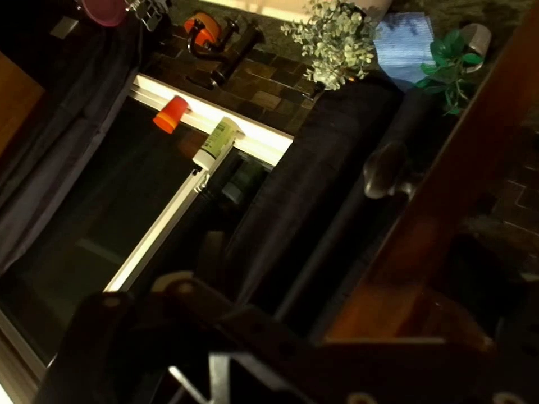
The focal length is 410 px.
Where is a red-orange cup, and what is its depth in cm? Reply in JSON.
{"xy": [170, 113], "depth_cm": 143.3}
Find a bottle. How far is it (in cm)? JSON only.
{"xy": [217, 143], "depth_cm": 131.4}
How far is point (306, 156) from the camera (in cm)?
109.4
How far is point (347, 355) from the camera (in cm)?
8.6
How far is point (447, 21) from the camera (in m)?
0.849
